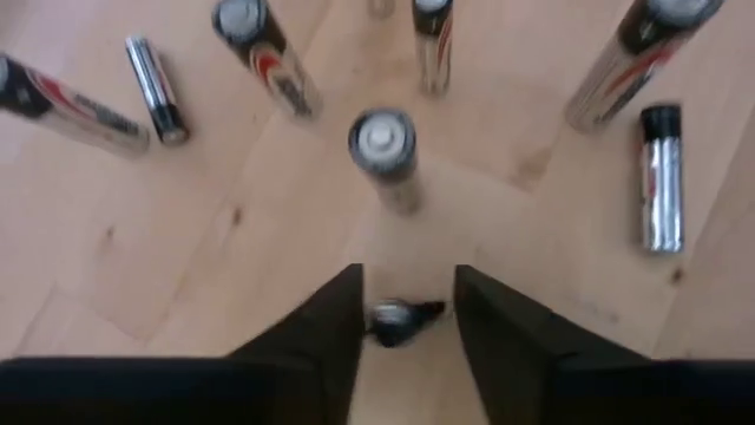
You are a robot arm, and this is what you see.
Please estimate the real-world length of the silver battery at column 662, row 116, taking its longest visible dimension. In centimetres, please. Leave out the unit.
4.2

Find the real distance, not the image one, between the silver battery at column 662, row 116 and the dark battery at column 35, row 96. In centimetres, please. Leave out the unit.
17.5

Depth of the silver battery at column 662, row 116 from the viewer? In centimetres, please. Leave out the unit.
10.7

